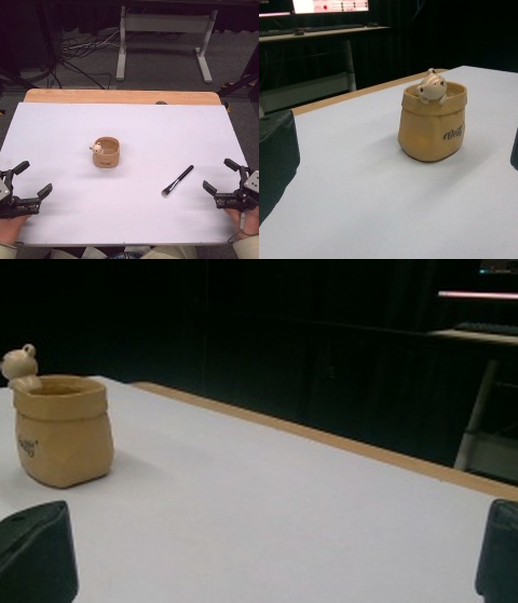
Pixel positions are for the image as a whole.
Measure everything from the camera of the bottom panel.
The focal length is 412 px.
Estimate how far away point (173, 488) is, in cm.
35.3
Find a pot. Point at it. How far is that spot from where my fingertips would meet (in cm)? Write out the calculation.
Where the fingertips would meet: at (269, 517), depth ≈ 11.2 cm
Pot: at (63, 429), depth ≈ 31.8 cm
Ahead = object depth − fingertip depth = 31.8 − 11.2 = 20.6 cm
Right of the fingertips ≈ -14.3 cm
Down from the fingertips ≈ -5.3 cm
Distance = √(ahead² + right² + down²) = √(20.6² + (-14.3)² + (-5.3)²) = 25.6 cm
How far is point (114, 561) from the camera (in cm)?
25.6
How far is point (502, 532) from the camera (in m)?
0.07
